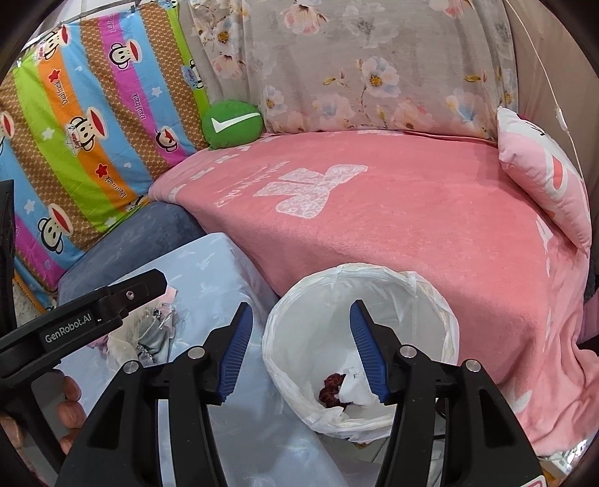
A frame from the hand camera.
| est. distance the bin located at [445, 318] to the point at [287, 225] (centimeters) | 32.7 |
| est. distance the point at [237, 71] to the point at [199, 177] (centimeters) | 67.6 |
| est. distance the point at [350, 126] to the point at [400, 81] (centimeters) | 33.0 |
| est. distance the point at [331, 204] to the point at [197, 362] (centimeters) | 43.5 |
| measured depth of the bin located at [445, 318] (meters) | 0.254 |
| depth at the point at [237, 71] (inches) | 36.7 |
